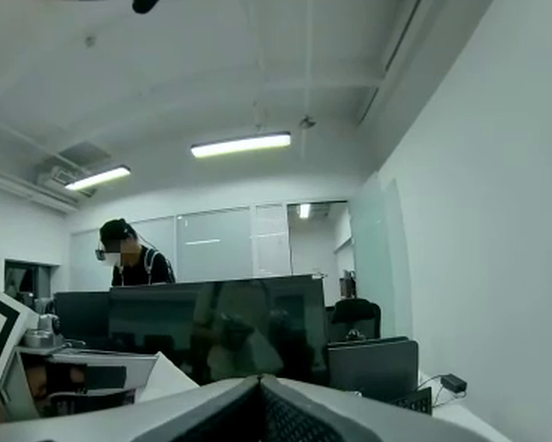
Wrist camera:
[INFO] z offset the spot at pixel (84, 261) from the spot at pixel (125, 119): 1.6ft.
[INFO] distance from the spot at pixel (191, 82) to the spot at pixel (79, 189): 9.1ft.
[INFO] the spot at pixel (136, 357) distance to camera: 0.5ft.
